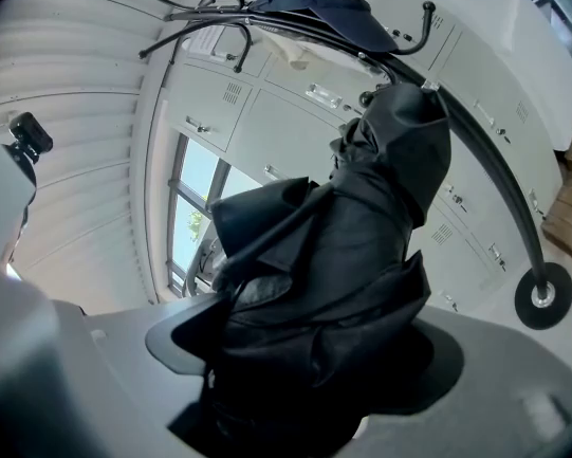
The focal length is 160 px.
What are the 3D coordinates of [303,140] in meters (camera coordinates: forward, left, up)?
(0.442, -0.052, 0.270)

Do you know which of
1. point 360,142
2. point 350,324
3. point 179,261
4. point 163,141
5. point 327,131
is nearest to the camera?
point 350,324

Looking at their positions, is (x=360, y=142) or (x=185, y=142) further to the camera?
(x=185, y=142)

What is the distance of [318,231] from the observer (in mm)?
92

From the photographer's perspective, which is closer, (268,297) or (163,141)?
(268,297)

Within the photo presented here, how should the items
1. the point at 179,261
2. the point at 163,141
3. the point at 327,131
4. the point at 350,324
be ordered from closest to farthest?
the point at 350,324, the point at 327,131, the point at 163,141, the point at 179,261

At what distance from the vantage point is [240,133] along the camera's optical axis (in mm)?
495

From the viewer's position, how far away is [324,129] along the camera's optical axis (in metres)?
0.409

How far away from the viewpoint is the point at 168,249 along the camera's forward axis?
2422 millimetres

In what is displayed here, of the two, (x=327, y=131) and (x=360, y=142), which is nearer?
(x=360, y=142)

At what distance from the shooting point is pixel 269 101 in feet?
1.371

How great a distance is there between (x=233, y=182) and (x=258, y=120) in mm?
1058

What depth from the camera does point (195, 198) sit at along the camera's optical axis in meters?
1.671

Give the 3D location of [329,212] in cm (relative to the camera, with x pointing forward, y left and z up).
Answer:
(9.5, -2.7, 1.0)

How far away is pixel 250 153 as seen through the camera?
51.7 cm

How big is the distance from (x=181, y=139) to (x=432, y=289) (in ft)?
7.641

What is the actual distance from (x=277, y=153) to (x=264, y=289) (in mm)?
489

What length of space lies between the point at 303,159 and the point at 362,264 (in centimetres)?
45.5

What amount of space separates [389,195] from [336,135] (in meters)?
0.405

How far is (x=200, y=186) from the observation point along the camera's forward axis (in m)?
1.643

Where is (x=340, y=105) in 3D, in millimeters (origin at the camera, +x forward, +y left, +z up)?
(362, -151, 349)

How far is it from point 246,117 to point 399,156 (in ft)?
1.753

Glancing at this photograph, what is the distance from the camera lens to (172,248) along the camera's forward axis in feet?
8.032
